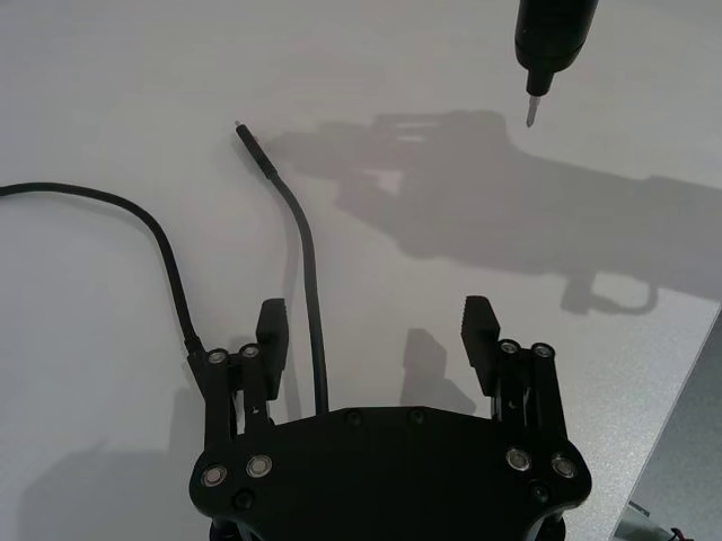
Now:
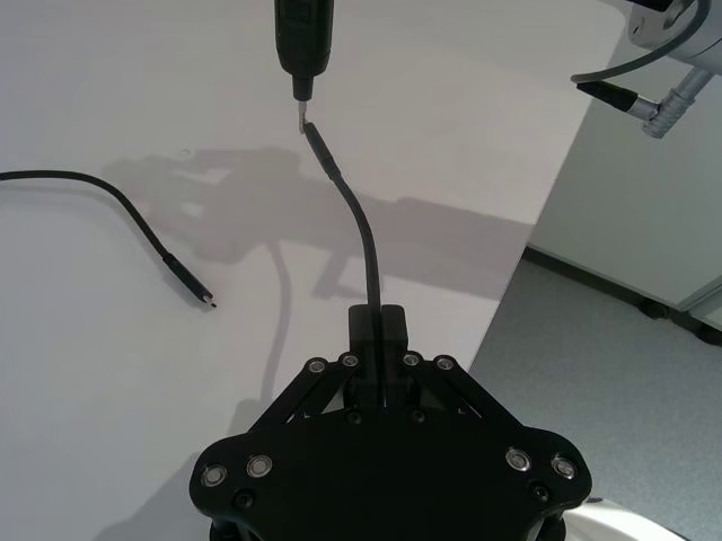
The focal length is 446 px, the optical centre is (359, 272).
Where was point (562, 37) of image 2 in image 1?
out of view
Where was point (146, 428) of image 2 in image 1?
[176, 516]
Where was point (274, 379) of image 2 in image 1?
hidden
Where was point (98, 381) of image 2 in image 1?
[125, 439]
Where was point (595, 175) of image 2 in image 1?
out of view
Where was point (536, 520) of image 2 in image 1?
on the gripper
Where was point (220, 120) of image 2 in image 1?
[297, 92]
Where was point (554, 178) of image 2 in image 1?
out of view
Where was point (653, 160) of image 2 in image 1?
out of view
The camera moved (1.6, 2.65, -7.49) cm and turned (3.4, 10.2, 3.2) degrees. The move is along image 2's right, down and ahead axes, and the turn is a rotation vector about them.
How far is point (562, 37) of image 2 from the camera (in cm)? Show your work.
Match in image 1: out of view, so can't triangulate
Estimated depth ≈ 41.5 cm
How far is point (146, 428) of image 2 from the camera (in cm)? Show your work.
Match in image 1: (176, 516)
Lens distortion: small
With the camera's turn undone = (176, 516) rotated by (-3.4, -10.2, -3.2) degrees = (83, 591)
Parallax in y = 591 - 428 = 163 px
Pixels from centre = 591 - 272 = 319 px
Depth = (focal length * move down - pixels from centre * move ahead) / parallax = (446 * 2.65 - 319 * (-7.49)) / 163 = (1181.9 - (-2389.31)) / 163 = 3571.21 / 163 = 21.9 cm
